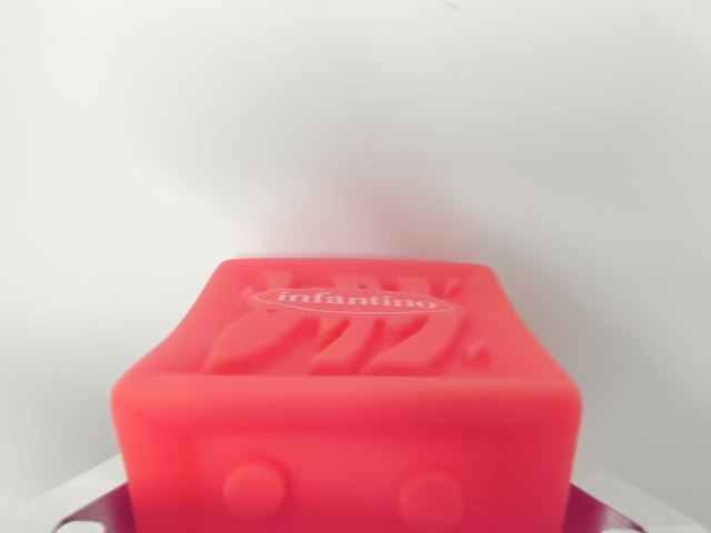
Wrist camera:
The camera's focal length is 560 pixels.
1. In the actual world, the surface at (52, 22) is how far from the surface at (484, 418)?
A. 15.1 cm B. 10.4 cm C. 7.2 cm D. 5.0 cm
B.
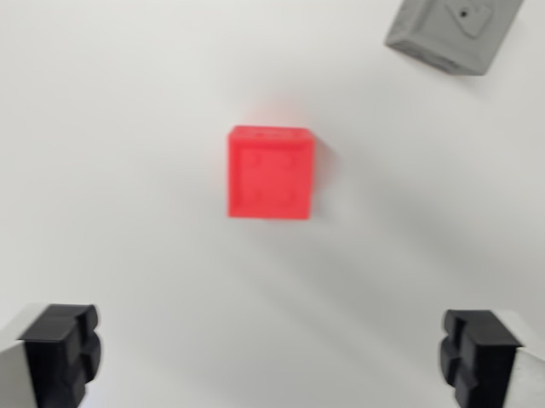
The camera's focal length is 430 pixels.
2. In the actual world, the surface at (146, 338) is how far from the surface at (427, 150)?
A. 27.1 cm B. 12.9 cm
A.
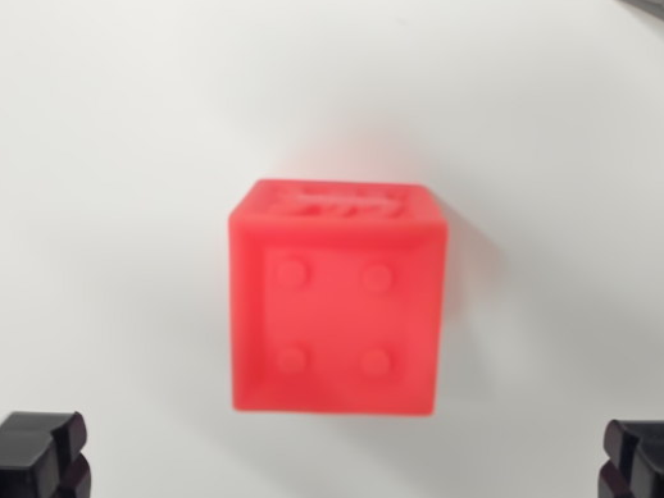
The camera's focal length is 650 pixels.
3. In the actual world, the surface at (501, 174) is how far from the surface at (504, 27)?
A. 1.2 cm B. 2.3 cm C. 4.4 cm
C.
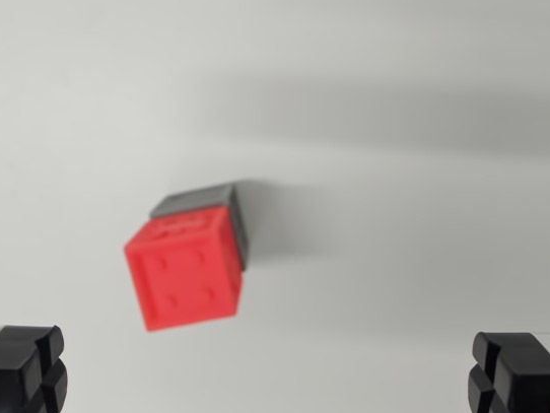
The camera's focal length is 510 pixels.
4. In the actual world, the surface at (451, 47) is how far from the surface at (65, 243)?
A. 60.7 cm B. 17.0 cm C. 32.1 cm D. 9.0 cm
C.
